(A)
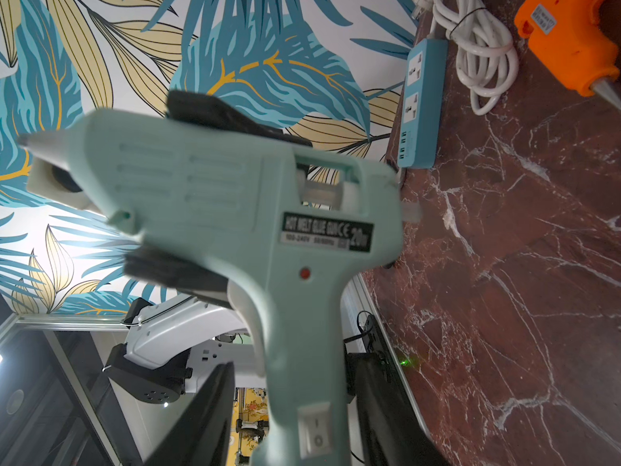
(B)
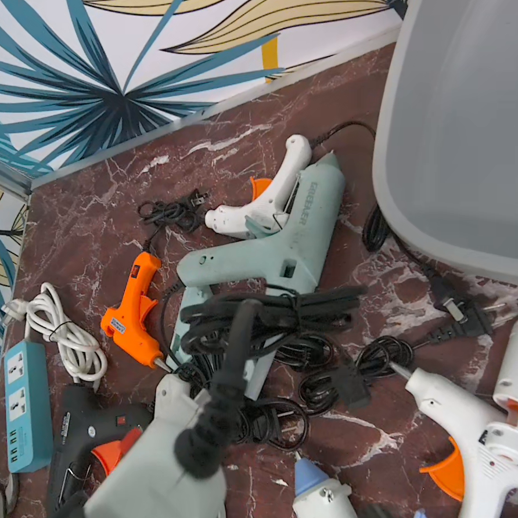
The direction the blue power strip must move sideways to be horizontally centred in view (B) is right.
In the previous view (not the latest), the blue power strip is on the right.
